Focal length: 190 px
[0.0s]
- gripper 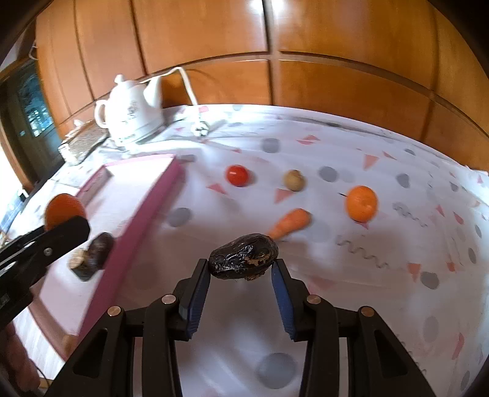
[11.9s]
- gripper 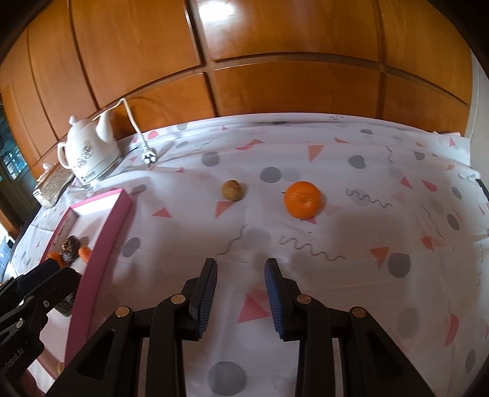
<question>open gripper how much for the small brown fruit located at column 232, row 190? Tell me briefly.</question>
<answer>That'd be about 1.2 inches.</answer>
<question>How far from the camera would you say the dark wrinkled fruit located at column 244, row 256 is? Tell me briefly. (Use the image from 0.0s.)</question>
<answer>Around 4.2 inches.</answer>
